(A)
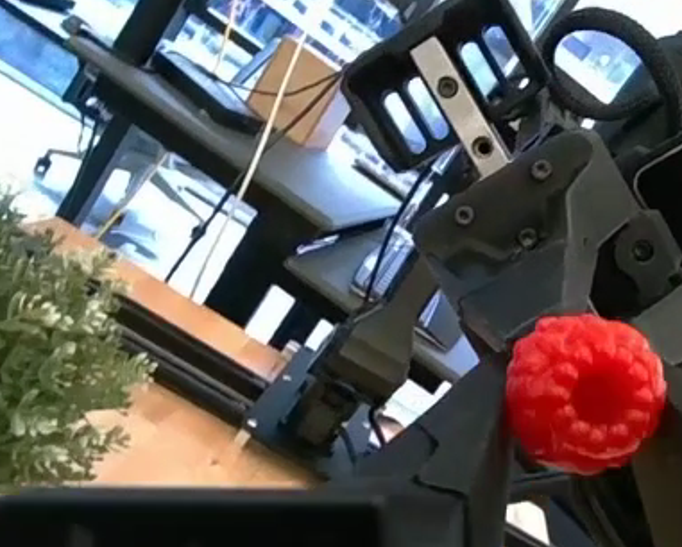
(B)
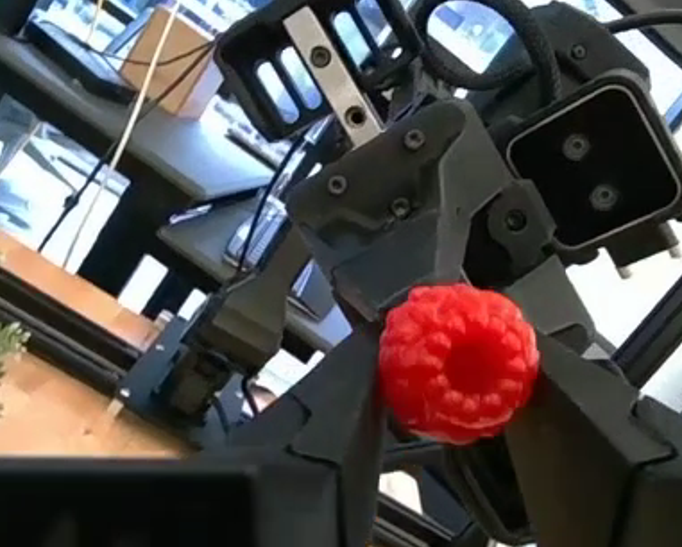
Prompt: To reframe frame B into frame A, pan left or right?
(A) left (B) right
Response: (A)

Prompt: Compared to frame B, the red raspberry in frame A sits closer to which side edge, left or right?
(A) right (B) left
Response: (A)

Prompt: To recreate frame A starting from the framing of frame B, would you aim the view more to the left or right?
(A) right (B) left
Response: (B)

